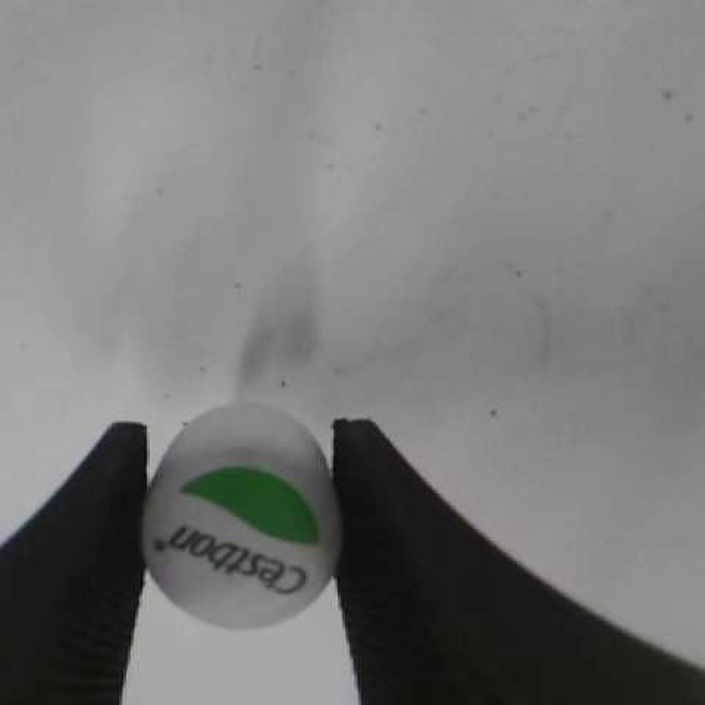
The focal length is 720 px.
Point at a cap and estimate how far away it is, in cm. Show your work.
Pixel: (243, 514)
Opposite edges: (240, 403), (240, 627)
Apparent size = 627 - 403 = 224 px
True size ≈ 3.2 cm
Depth = focal length × true size / apparent size = 720 × 3.2 / 224 = 10.3 cm
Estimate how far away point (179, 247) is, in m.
0.123
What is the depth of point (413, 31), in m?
0.112
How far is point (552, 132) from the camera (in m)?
0.116
